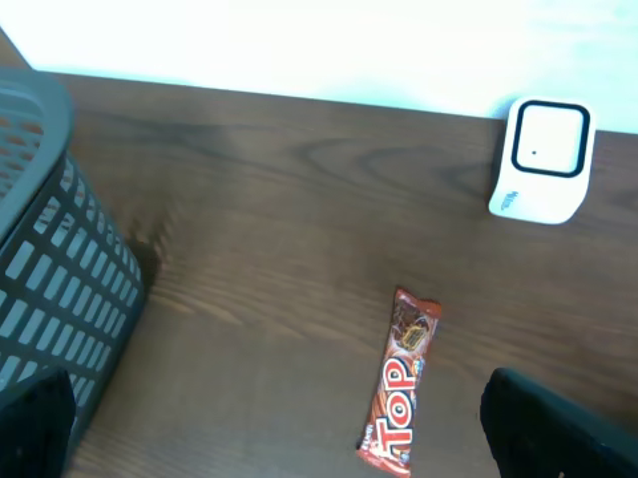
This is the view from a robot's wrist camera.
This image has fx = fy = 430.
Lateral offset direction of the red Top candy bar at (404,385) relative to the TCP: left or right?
Right
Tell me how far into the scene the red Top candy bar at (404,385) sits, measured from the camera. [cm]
42.8 cm
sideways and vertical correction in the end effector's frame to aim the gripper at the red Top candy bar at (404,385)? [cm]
13.0 cm to the right, then 24.7 cm down
